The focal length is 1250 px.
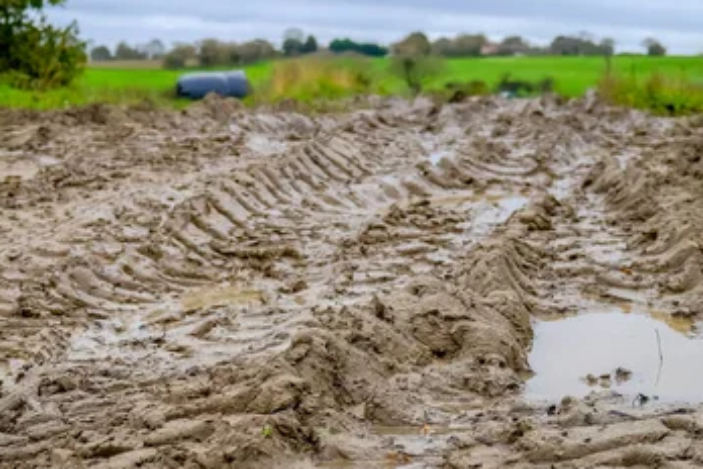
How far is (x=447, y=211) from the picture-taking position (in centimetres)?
1050

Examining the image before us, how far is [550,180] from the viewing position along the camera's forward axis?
1298 centimetres

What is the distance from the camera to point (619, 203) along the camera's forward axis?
1107cm

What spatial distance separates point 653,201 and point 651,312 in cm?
354

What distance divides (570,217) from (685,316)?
341 cm

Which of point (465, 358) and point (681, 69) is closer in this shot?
point (465, 358)

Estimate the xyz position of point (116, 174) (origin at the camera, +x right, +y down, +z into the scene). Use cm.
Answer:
(-210, -53, 1116)

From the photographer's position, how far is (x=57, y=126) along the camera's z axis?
1496 cm

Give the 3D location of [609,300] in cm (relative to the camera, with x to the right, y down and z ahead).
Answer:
(154, 39, 752)

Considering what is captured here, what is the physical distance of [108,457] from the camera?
14.9 ft

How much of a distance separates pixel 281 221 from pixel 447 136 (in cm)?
703

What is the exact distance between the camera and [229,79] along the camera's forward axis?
23.6m

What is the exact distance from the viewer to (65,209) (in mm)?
9466

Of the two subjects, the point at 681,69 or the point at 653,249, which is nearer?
the point at 653,249

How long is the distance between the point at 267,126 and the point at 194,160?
3.57m

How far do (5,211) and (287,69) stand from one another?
15752 mm

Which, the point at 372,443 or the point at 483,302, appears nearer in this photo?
the point at 372,443

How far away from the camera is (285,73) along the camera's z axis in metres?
24.6

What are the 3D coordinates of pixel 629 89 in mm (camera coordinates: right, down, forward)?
(5191, -2702, 23491)

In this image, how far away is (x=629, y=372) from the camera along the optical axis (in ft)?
19.7

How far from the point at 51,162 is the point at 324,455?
8378 mm

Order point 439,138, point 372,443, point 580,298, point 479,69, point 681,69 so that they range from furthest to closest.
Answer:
point 479,69, point 681,69, point 439,138, point 580,298, point 372,443

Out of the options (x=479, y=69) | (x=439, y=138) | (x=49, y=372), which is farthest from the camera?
(x=479, y=69)
